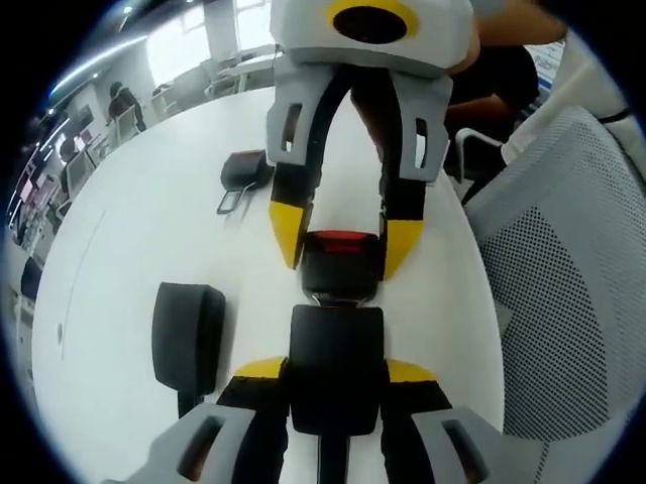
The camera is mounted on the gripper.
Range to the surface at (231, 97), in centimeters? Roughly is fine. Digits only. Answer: 41
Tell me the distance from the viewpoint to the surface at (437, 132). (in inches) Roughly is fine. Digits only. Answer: 3
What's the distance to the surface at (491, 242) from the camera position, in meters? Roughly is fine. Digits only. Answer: 0.17
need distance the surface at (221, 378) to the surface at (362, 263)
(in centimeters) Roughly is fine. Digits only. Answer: 12
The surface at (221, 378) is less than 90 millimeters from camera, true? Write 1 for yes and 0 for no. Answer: 0
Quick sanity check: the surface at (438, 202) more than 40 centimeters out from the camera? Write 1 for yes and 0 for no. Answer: 0
